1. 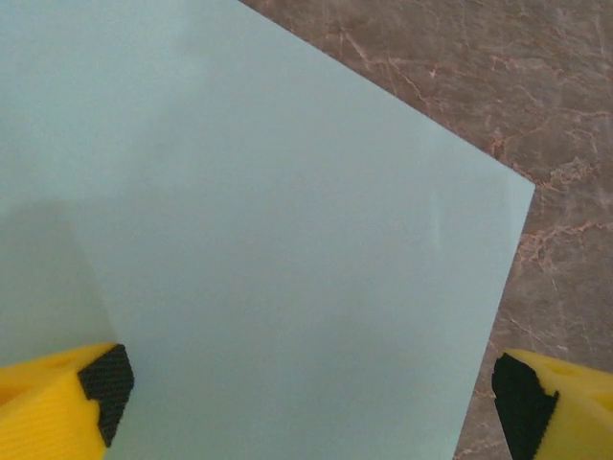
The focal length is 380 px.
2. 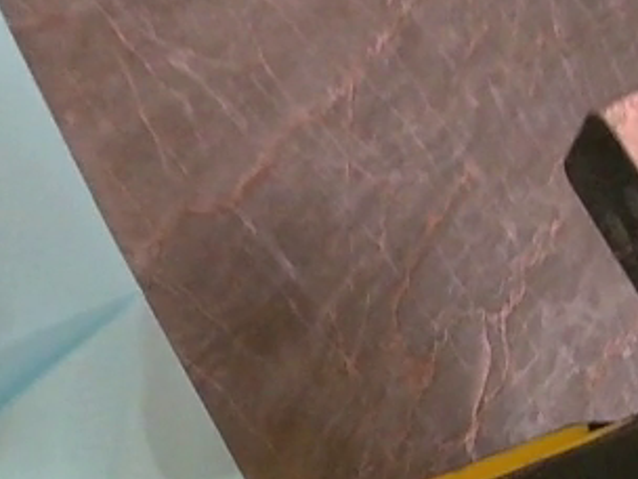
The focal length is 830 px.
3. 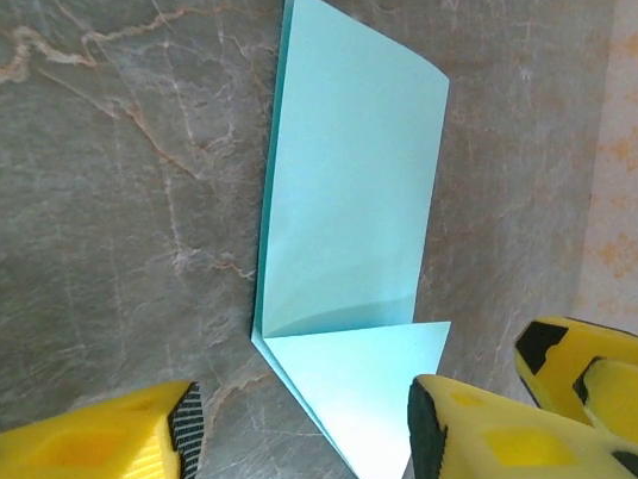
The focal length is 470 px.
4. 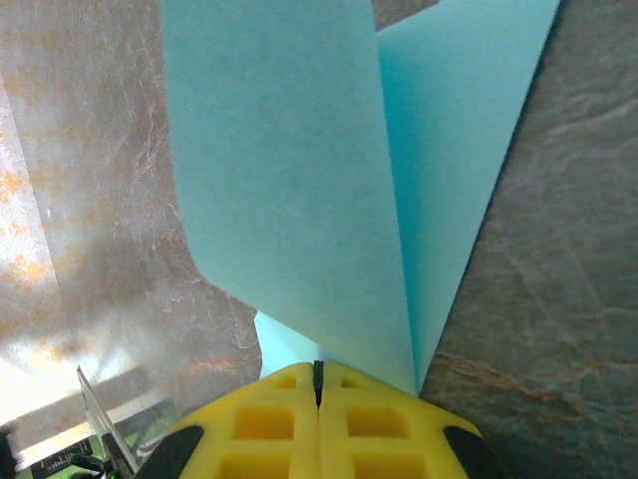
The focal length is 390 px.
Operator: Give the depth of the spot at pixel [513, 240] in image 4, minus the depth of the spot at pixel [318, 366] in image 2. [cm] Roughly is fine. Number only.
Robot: -15
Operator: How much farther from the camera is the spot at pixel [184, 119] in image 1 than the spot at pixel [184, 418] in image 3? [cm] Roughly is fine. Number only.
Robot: 2
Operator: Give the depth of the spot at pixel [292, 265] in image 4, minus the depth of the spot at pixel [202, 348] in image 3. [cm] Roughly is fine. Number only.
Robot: -5
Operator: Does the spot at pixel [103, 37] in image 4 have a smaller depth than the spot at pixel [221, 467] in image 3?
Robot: nope
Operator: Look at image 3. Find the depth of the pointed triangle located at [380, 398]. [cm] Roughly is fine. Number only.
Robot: 19
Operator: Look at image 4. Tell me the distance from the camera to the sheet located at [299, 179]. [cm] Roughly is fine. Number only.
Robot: 6
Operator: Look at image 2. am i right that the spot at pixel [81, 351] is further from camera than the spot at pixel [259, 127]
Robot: nope
